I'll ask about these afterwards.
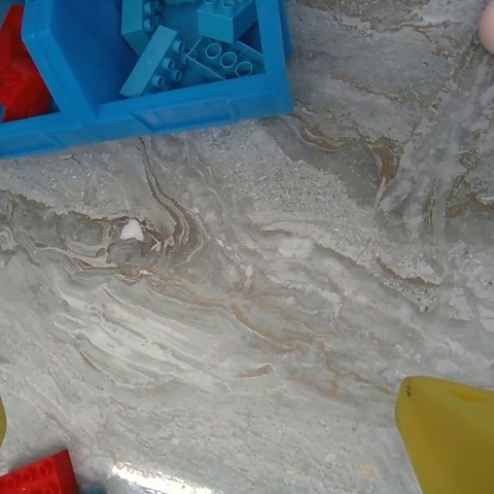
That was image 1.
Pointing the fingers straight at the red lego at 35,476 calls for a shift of 12.3cm to the left and 21.6cm down.
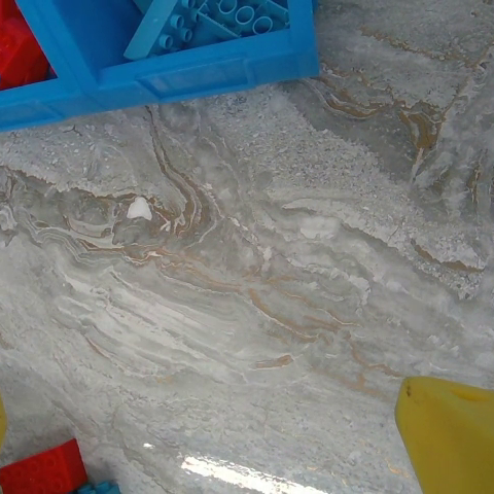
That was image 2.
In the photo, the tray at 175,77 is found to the left of the gripper.
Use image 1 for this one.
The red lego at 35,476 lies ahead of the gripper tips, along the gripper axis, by 13.2cm.
